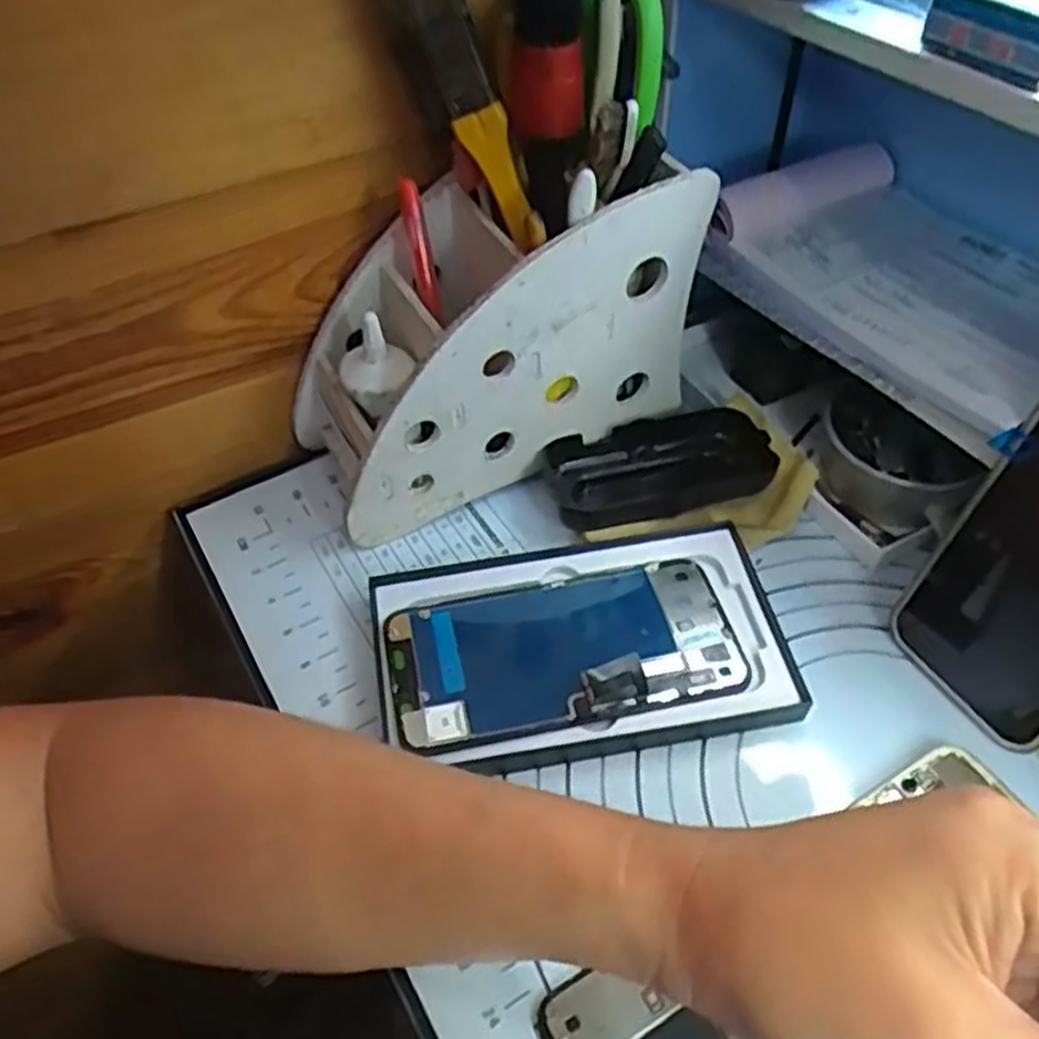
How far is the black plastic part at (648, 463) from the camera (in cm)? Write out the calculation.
Edge pixels: (551, 491), (769, 438)
Actual span ≈ 11.1 cm
Span in pixels = sqrt((769 - 551)^2 + (491 - 438)^2) = 224 px
Focal length ≈ 870 px
Depth = focal length * actual span / span in pixels = 870 * 11.1 / 224 = 43.1 cm
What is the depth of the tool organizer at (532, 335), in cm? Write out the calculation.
Edge pixels: (294, 396), (716, 201)
Actual span ≈ 22.2 cm
Span in pixels = sqrt((716 - 294)^2 + (396 - 201)^2) = 465 px
Depth = focal length * actual span / span in pixels = 870 * 22.2 / 465 = 41.5 cm
